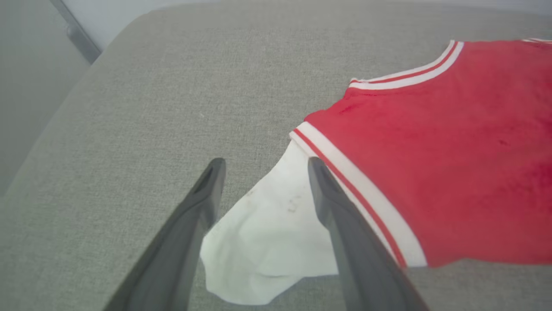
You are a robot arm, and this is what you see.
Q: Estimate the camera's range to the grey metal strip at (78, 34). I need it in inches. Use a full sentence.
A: From where the picture was taken, the grey metal strip at (78, 34) is about 23.1 in away.
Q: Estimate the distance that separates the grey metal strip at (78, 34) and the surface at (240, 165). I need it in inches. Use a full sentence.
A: The distance from the grey metal strip at (78, 34) to the surface at (240, 165) is 30.0 in.
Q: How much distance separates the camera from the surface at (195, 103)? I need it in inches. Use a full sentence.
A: The z-distance from the camera to the surface at (195, 103) is 8.4 in.
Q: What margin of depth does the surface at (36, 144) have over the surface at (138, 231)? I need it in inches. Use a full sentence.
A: With the surface at (138, 231) set to zero depth, the surface at (36, 144) sits at 2.2 in.
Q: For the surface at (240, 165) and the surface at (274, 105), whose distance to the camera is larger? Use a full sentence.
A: Out of the surface at (240, 165) and the surface at (274, 105), the one further from the camera is the surface at (274, 105).
